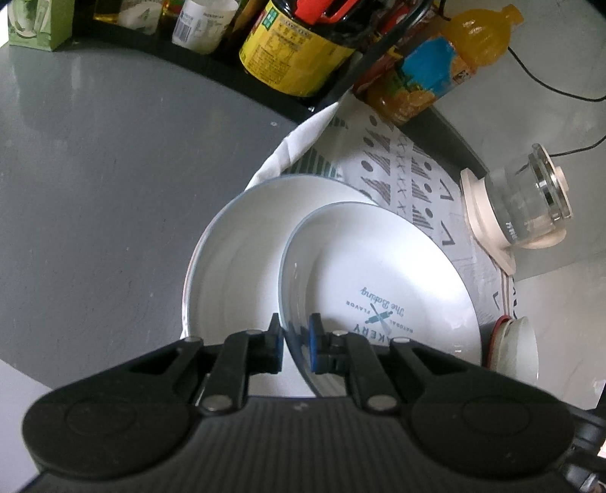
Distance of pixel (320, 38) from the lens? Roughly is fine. About 8 in.
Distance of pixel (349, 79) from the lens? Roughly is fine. About 9 in.
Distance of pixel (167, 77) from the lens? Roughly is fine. About 9 in.
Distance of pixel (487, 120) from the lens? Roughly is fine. About 16 in.
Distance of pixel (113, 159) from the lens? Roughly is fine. About 7 in.
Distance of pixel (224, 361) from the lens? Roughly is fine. About 3 in.
